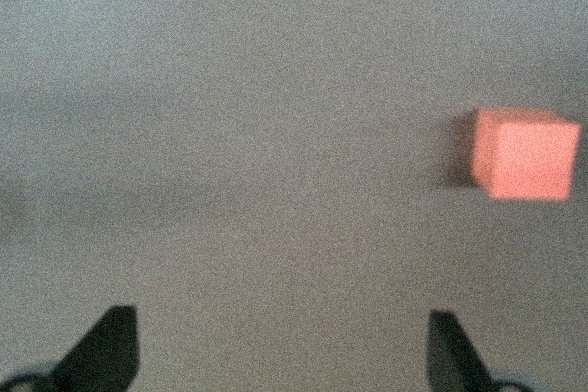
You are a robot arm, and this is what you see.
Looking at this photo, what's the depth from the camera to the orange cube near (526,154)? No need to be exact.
The depth is 37 centimeters.
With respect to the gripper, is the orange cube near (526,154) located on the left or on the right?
right
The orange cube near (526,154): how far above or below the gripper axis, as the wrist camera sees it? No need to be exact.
Target offset 4 centimeters up.
